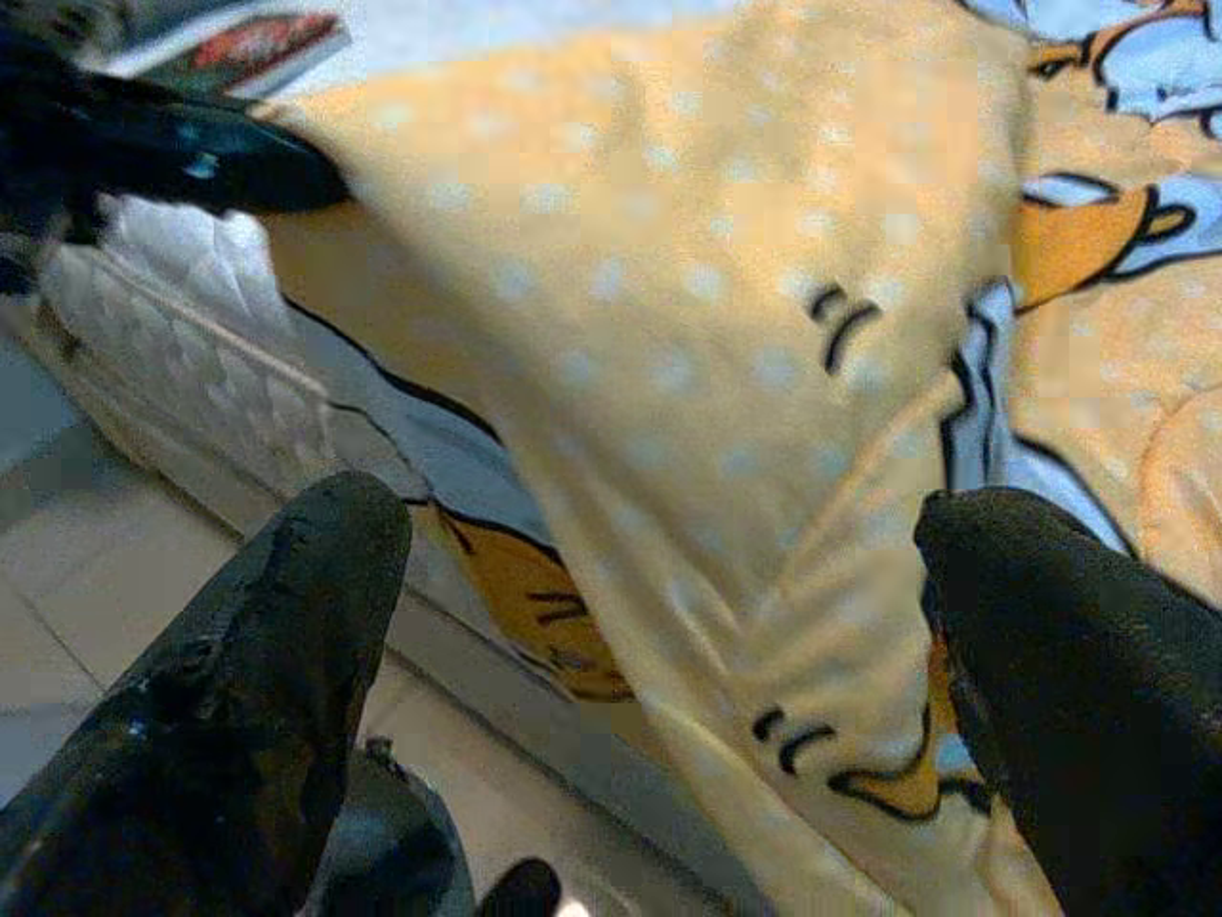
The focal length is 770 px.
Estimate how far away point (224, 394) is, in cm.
71.9
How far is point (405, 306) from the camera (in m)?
0.25
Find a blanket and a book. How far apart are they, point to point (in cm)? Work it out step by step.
Blanket: at (732, 272), depth ≈ 22.8 cm
Book: at (252, 58), depth ≈ 70.3 cm
Gap across the image ≈ 47.9 cm
Depth gap = 70.3 - 22.8 = 47.5 cm
Straight-line distance = √(gap across the image² + depth gap²) = √(47.9² + 47.5²) = 67.5 cm
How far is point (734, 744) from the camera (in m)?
0.25
